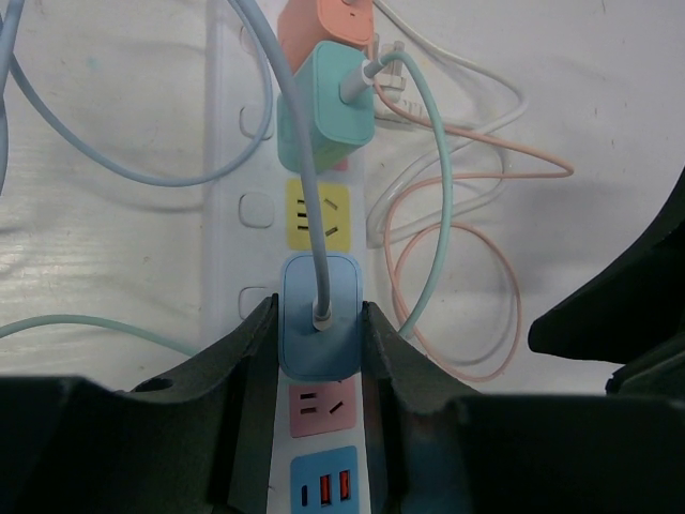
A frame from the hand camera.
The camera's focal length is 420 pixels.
How much farther the green plug at [324, 112] is than the blue plug at [315, 334] from the camera: 28 millimetres.
Along the camera's viewing axis, the spot at pixel [298, 405] is 187 millimetres out.
In this image, the depth of the spot at pixel [170, 54] is roughly 209 millimetres.
The distance between the lens and the orange plug at [321, 27] is 169 millimetres.
Between the spot at pixel [307, 44] and the spot at pixel [639, 379], the one more in the foreground is the spot at pixel [639, 379].
In camera coordinates, the spot at pixel [320, 65] has a depth of 166 millimetres.
